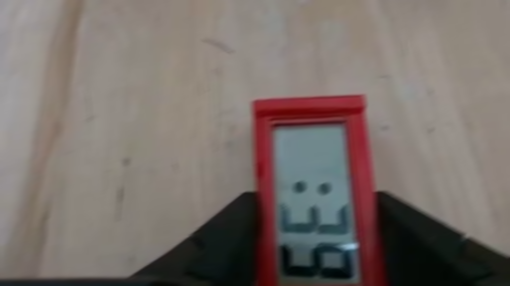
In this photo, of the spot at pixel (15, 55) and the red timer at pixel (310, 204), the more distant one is the spot at pixel (15, 55).
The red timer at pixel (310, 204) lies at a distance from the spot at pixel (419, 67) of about 63 mm.
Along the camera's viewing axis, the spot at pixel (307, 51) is 121 mm out.
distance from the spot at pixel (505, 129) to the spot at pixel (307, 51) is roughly 68 mm
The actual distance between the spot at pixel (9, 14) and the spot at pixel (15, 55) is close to 18 mm.
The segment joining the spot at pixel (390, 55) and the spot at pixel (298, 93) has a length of 35 mm.
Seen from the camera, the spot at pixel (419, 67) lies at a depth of 117 mm.
